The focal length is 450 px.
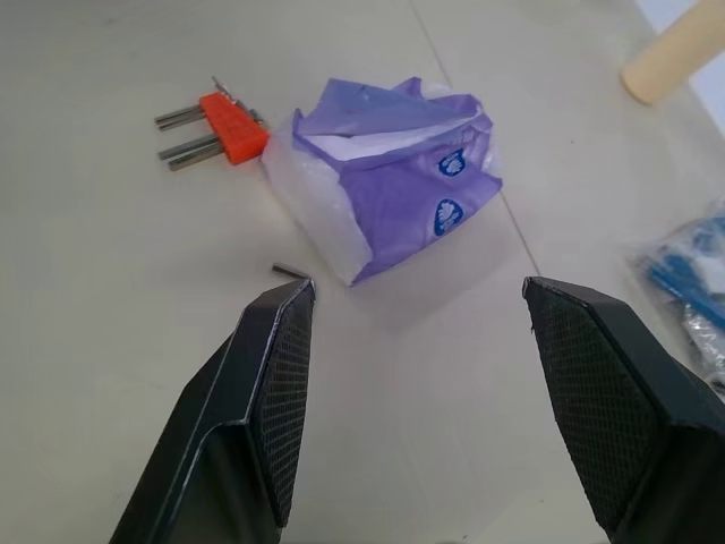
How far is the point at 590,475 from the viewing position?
0.073 meters

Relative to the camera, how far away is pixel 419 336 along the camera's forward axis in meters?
0.261

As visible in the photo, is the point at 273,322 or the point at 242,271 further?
the point at 242,271

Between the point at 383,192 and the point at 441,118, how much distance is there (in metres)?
0.062

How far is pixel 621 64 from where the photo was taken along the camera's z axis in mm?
510

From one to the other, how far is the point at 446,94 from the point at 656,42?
33.9 cm

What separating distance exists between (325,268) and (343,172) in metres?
0.055

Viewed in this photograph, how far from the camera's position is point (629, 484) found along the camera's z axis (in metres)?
0.063

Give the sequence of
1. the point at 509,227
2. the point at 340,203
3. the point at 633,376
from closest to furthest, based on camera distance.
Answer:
the point at 633,376, the point at 340,203, the point at 509,227

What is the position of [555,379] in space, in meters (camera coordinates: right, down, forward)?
(0.038, 0.021, 0.087)

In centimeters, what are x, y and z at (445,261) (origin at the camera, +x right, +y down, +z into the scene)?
(5.6, -0.5, 29.2)

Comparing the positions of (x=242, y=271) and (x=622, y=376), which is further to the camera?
(x=242, y=271)

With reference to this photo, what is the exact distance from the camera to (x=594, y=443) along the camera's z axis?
7.2 cm

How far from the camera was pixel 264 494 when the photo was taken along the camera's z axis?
0.065m

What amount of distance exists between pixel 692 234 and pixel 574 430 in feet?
1.396

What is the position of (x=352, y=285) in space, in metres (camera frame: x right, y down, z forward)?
(-0.004, 0.009, 0.254)

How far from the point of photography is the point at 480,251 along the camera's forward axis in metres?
0.309

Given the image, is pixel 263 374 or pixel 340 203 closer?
pixel 263 374

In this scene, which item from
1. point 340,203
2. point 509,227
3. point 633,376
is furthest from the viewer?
point 509,227

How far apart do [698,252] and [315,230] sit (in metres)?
0.337

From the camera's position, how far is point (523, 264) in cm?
32.0

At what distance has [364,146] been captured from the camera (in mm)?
242
